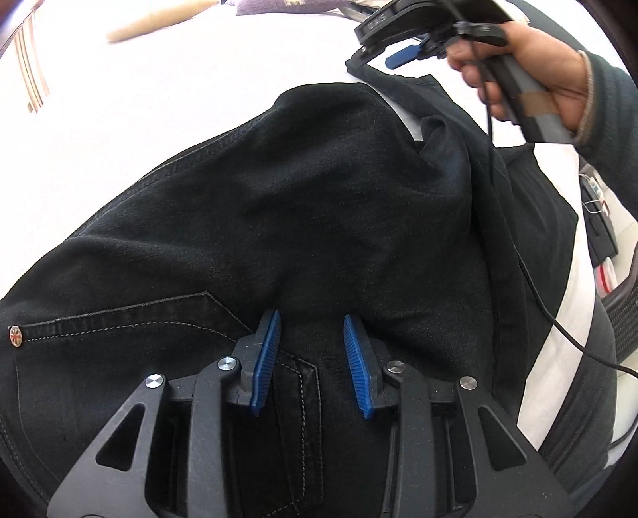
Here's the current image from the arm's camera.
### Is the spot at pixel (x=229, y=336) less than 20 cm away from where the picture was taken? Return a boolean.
True

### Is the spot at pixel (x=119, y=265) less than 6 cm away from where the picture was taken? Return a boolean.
False

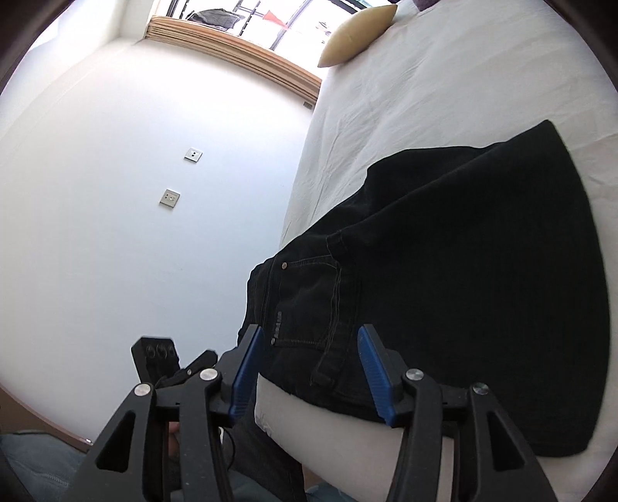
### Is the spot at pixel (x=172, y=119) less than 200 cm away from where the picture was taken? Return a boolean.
True

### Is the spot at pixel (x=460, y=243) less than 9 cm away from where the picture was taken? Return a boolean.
False

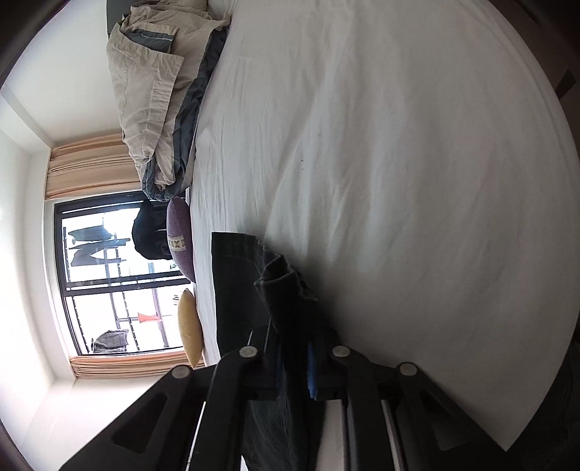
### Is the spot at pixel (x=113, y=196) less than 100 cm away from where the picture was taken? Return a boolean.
False

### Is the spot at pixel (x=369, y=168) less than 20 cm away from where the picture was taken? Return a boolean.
True

